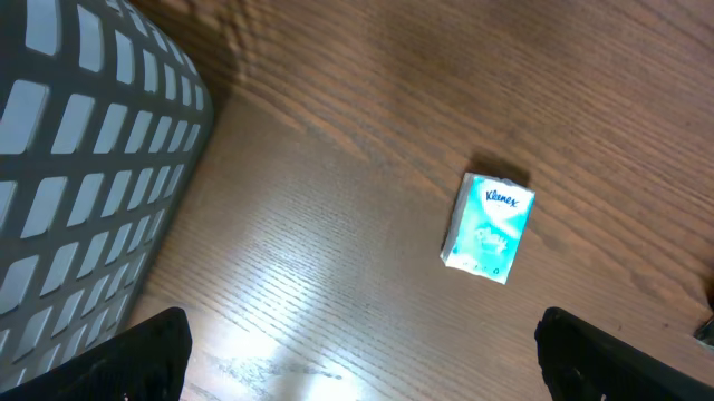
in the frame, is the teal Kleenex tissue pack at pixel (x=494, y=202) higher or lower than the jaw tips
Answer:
higher
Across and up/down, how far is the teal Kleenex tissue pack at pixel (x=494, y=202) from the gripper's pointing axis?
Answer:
right 101 millimetres, down 48 millimetres
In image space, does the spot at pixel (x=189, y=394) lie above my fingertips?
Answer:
no
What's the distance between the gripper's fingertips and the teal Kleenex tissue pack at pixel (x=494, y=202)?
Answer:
207 millimetres
